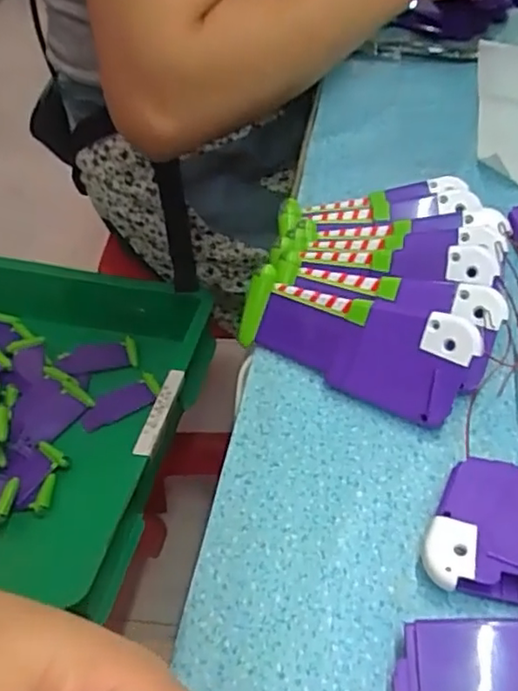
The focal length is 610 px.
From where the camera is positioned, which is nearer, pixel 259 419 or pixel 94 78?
pixel 259 419

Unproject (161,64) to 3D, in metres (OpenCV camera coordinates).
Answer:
(-0.061, -0.183, 0.427)

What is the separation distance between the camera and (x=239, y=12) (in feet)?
1.467

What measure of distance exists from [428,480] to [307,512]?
5.7 cm

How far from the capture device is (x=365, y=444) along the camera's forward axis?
28.2 centimetres

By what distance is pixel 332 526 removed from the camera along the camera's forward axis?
10.01 inches

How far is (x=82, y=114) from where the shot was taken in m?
0.675

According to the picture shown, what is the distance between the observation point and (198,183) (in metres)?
0.629

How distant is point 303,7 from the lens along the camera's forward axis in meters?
0.469

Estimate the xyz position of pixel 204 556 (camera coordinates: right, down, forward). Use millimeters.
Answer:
(-22, 88, 251)

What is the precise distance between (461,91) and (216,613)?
456 millimetres

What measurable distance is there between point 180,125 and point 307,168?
0.093m

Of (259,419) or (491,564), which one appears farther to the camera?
(259,419)

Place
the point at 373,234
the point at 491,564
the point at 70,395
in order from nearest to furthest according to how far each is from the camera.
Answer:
the point at 491,564 → the point at 373,234 → the point at 70,395

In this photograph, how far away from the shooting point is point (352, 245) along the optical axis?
1.110 ft

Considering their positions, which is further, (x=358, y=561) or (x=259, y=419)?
(x=259, y=419)

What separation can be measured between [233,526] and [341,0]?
413mm

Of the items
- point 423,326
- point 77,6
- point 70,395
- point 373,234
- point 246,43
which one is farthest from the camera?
point 70,395

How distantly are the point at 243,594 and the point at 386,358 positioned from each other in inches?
4.93

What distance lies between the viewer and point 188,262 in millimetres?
682

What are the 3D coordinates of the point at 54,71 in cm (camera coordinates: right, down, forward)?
(-19.7, -26.8, 65.5)

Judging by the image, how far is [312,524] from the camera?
256 mm

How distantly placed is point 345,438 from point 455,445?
0.174ft
